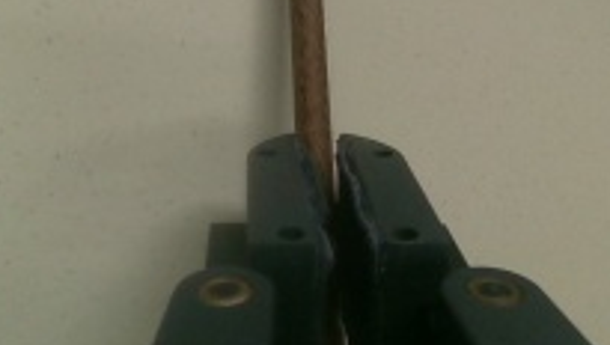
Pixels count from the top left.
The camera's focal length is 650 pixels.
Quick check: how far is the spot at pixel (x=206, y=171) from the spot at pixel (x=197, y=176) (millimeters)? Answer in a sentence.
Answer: In the real scene, the spot at pixel (x=206, y=171) and the spot at pixel (x=197, y=176) are separated by 2 mm, point to point.
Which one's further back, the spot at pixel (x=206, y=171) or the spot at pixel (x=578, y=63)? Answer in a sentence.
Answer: Of the spot at pixel (x=206, y=171) and the spot at pixel (x=578, y=63), the one farther from the camera is the spot at pixel (x=578, y=63).
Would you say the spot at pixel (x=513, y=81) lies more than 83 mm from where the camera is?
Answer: yes
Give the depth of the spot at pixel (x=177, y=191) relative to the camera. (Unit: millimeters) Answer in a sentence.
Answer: Looking through the camera, the spot at pixel (x=177, y=191) is about 115 mm away.
